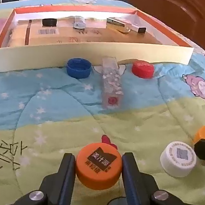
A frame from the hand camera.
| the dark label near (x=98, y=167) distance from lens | 11.3 cm |
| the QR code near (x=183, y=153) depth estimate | 14.5 cm |
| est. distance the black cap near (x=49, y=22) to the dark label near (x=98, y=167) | 32.4 cm |
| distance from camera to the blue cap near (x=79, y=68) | 23.9 cm |
